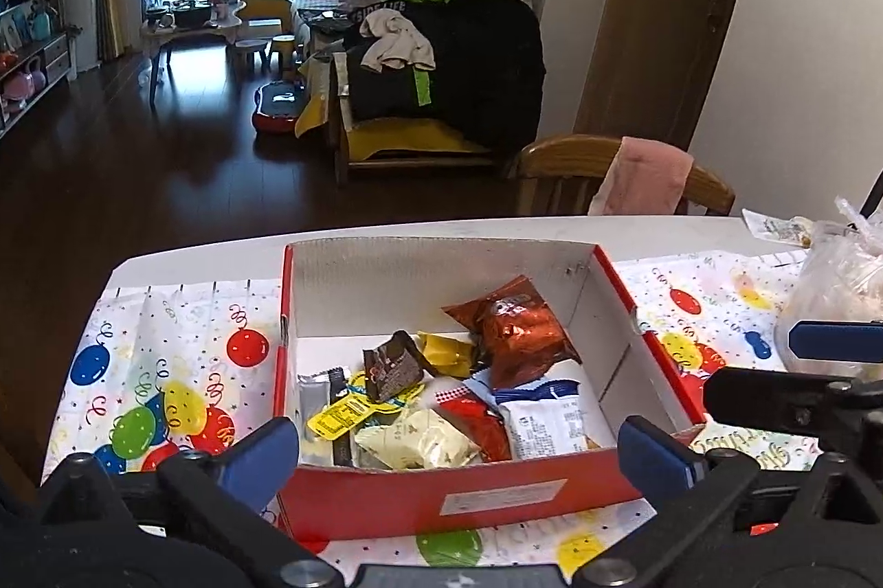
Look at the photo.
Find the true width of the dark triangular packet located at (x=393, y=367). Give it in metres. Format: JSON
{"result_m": 0.05}

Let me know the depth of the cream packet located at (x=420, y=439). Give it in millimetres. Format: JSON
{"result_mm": 350}

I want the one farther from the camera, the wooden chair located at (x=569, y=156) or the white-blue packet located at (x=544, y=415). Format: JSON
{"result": "wooden chair"}

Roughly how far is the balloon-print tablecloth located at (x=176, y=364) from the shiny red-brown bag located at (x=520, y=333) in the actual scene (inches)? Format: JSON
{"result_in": 12}

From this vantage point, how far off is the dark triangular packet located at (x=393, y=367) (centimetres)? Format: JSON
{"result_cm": 39}

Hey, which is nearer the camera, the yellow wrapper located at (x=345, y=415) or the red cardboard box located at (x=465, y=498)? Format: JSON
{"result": "red cardboard box"}

